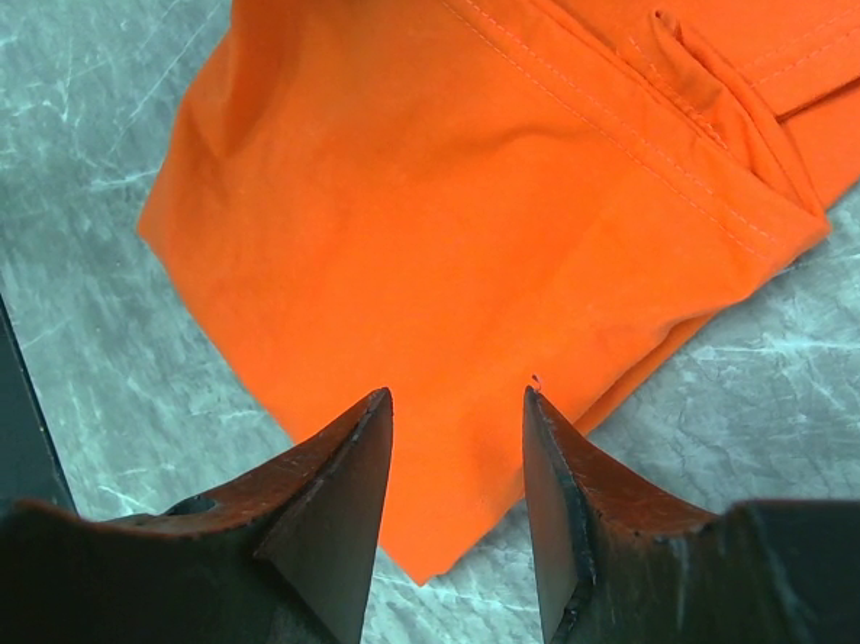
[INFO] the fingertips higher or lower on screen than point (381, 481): higher
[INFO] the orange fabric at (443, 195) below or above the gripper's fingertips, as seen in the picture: above
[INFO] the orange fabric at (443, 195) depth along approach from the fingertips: 4 inches
